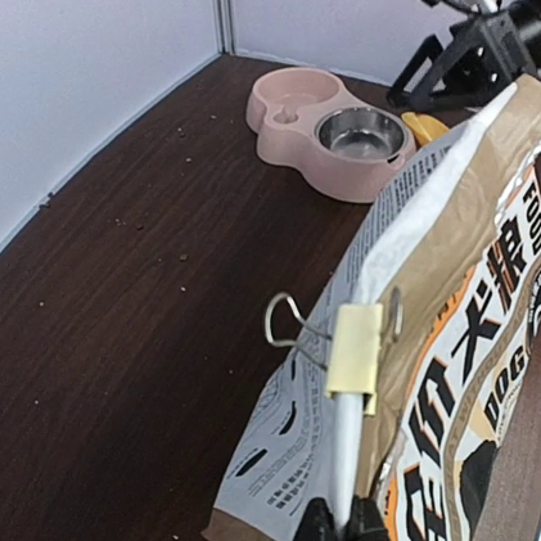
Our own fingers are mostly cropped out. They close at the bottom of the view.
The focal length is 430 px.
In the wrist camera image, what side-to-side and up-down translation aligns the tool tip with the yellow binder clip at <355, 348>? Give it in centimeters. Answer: Right: 0.3 cm, up: 3.3 cm.
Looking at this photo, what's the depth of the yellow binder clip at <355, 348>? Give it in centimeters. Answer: 10.1 cm.
